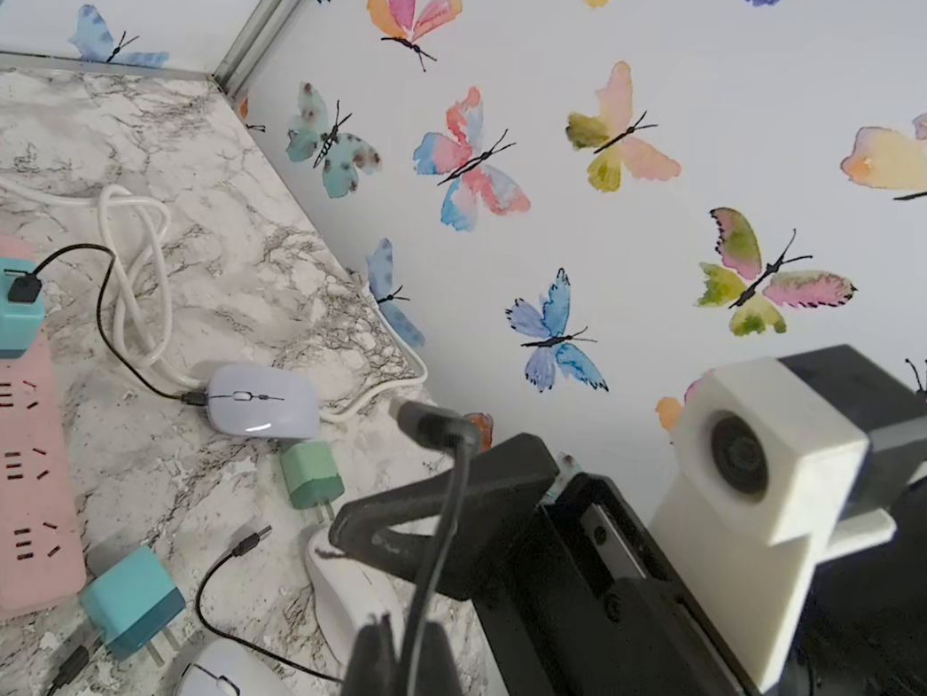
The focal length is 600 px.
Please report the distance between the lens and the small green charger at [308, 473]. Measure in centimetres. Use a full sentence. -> The depth of the small green charger at [308, 473] is 49.4 cm.
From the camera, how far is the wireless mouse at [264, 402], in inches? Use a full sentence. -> Along the camera's viewing axis, the wireless mouse at [264, 402] is 19.6 in out.
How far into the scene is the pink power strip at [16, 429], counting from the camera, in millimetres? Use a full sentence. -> Along the camera's viewing axis, the pink power strip at [16, 429] is 348 mm out.
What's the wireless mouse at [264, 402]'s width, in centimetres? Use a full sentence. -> The width across the wireless mouse at [264, 402] works out to 6.0 cm.
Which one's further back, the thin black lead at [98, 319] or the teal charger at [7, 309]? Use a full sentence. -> Of the pair the thin black lead at [98, 319] and the teal charger at [7, 309], the one farther out is the thin black lead.
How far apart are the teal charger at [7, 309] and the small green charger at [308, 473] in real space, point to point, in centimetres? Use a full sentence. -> The distance of the teal charger at [7, 309] from the small green charger at [308, 473] is about 25.3 cm.
